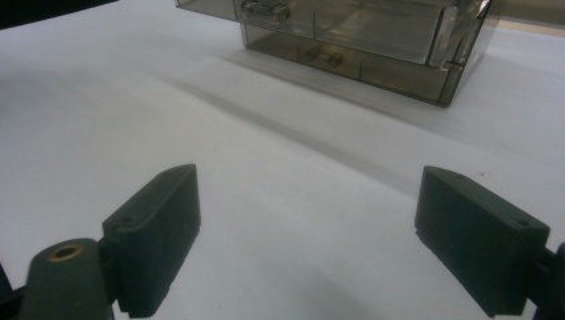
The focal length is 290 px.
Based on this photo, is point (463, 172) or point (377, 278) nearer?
point (377, 278)

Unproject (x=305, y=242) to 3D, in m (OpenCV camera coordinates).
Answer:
(0.014, 0.045, 0.161)

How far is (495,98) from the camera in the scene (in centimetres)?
25.3

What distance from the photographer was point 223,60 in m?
0.33

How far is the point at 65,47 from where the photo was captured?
1.208 feet

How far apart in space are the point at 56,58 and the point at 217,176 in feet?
0.99

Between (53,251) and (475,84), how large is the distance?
32.4cm

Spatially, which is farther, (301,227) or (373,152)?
(373,152)

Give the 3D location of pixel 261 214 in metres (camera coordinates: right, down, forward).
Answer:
(-0.012, 0.032, 0.175)

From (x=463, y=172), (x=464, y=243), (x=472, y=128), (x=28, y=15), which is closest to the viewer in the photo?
(x=464, y=243)

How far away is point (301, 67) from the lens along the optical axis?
30.6cm

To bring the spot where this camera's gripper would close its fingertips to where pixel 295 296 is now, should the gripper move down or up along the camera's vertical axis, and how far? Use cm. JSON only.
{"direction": "down", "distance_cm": 5.7}

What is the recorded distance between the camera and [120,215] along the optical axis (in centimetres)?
6.9

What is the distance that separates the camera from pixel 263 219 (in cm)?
17.2

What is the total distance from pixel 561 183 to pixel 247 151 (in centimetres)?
20.7

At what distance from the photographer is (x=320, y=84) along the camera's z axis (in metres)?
0.28

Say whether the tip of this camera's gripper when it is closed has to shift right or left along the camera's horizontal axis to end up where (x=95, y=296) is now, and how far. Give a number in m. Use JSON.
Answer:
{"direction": "left", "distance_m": 0.041}

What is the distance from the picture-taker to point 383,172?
0.20 meters

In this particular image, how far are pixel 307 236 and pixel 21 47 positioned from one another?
449 mm

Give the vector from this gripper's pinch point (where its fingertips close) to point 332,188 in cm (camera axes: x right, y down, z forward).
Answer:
(2.4, 1.0, 7.5)

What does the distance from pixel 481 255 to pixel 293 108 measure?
20.4 centimetres

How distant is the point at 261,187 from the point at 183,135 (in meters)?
0.09

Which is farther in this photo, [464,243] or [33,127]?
[33,127]

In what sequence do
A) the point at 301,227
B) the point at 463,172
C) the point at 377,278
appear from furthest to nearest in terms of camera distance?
the point at 463,172, the point at 301,227, the point at 377,278

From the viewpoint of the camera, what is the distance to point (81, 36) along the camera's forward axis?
39.4 cm

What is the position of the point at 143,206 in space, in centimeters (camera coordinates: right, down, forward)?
(-3.5, 1.1, 7.2)

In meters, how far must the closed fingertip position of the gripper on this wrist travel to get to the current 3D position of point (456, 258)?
0.06
